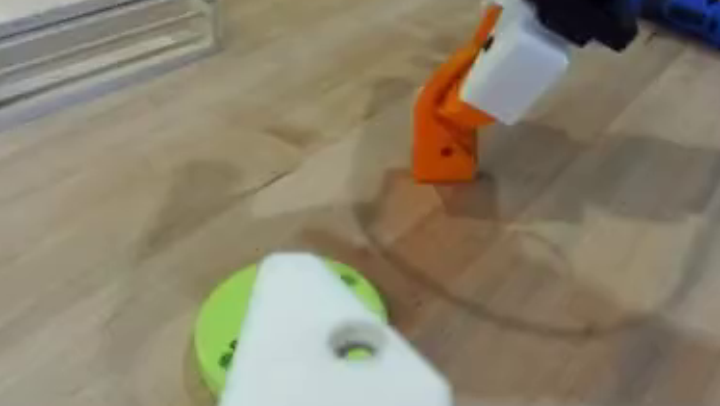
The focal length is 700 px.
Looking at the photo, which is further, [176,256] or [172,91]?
[172,91]

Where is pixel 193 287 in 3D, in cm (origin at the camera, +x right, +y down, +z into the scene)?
(-8.5, 4.4, 38.1)

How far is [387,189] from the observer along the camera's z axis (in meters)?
0.445

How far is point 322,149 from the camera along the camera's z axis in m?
0.475

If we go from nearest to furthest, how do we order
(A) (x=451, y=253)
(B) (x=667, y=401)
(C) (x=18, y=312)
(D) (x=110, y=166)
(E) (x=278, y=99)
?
(B) (x=667, y=401) → (C) (x=18, y=312) → (A) (x=451, y=253) → (D) (x=110, y=166) → (E) (x=278, y=99)

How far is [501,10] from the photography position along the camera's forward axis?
34.9cm

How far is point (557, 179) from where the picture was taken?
45.5 cm

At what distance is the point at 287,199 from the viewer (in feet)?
1.432

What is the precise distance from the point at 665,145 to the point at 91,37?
16.40 inches

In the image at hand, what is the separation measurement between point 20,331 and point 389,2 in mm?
429

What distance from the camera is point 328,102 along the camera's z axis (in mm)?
519

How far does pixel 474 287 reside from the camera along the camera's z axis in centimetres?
38.2

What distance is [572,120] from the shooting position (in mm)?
511

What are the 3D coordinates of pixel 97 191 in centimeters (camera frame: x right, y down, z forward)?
(-15.3, -0.7, 43.8)

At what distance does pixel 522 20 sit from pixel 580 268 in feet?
0.491

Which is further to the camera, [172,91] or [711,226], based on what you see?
[172,91]

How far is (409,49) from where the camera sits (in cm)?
58.6

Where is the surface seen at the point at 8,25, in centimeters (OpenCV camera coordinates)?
(-22.6, -11.6, 48.5)

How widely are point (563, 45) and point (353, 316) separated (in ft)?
0.842

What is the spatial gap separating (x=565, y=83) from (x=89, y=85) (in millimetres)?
355

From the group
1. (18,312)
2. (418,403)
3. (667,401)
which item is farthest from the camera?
(18,312)

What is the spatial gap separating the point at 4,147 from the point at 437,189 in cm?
27.2

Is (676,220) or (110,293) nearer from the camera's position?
(110,293)
